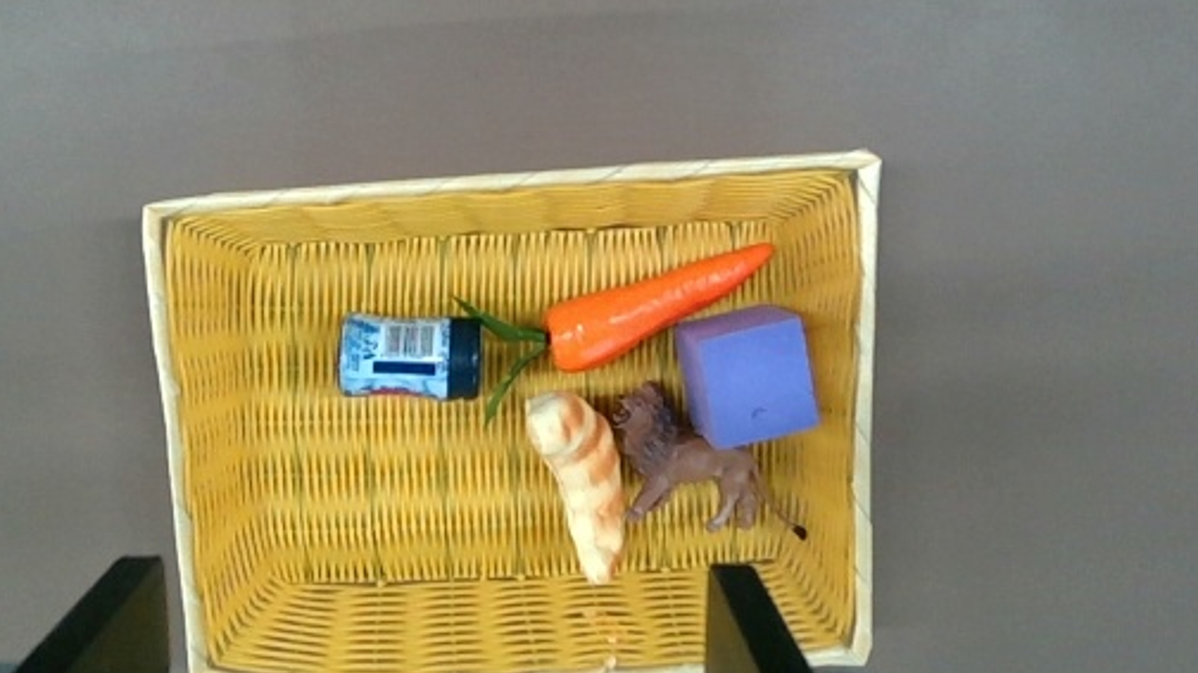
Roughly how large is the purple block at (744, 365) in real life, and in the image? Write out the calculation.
Real size: about 7.0 cm
Edge pixels: (734, 313), (760, 442)
Size in pixels = sqrt((760 - 734)^2 + (442 - 313)^2) = 132 px
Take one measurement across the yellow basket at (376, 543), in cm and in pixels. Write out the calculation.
Real size: about 37.4 cm
Edge pixels: (169, 458), (869, 410)
Size in pixels = sqrt((869 - 169)^2 + (458 - 410)^2) = 702 px
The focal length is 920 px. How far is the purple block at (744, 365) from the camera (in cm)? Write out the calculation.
Depth = focal length * real size / size in pixels = 920 * 7.0 / 132 = 48.8 cm
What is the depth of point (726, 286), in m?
0.52
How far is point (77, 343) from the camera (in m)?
0.55
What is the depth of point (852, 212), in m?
0.47
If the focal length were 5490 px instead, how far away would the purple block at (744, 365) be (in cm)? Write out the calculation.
Depth = focal length * real size / size in pixels = 5490 * 7.0 / 132 = 291.1 cm
